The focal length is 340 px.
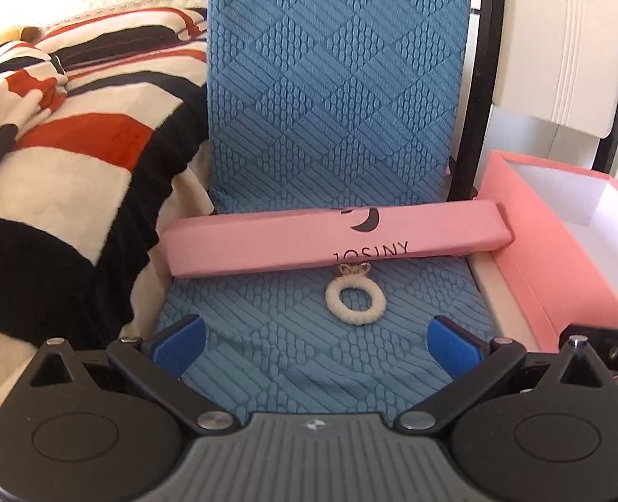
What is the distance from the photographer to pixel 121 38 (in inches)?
29.94

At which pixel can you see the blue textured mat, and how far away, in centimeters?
[336,102], 46.1 centimeters

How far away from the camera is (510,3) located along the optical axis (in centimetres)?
36.8

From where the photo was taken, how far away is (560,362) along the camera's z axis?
0.247 ft

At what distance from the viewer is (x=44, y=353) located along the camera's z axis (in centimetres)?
7.7

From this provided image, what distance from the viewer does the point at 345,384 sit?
30.9 cm

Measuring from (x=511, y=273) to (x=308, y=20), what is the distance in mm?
440

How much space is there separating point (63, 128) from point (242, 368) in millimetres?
349

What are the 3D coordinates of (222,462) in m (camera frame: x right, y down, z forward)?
(-0.015, 0.036, 0.050)

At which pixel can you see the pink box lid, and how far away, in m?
[336,237], 0.390 m

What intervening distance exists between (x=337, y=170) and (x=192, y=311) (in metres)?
0.296

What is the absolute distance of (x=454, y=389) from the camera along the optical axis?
7.1 centimetres

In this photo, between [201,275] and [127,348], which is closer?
[127,348]

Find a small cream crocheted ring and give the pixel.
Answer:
[355, 302]

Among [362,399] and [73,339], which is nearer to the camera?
[73,339]

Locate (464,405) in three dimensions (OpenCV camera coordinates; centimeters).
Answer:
(3.4, 3.4, 6.5)

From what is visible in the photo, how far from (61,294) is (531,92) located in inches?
26.14

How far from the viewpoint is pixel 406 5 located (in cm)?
37.7

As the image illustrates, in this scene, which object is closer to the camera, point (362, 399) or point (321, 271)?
point (362, 399)

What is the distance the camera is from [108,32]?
768mm
